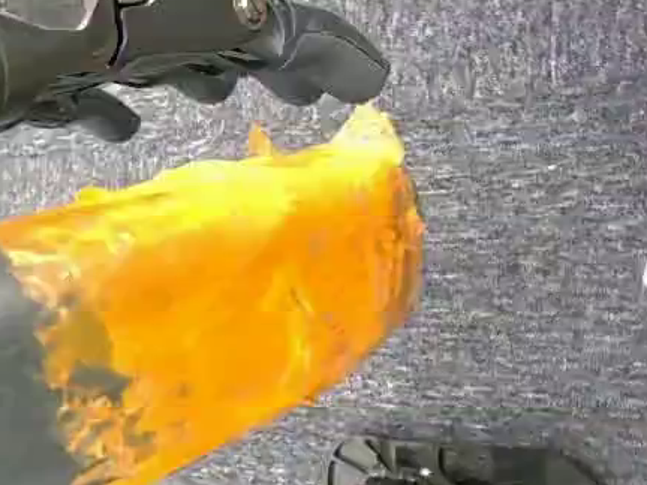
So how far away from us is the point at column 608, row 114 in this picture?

I'd say 62.9 centimetres.

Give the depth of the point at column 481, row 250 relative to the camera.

The point at column 481, row 250 sits about 65.5 centimetres away.

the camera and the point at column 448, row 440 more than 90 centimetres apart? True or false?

false

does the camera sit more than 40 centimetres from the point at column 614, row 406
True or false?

true

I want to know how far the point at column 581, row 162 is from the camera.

Close to 63.2 centimetres.

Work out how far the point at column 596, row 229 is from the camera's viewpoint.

The camera is 61.9 centimetres from the point at column 596, row 229.

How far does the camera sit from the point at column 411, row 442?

Depth: 65.5 centimetres.

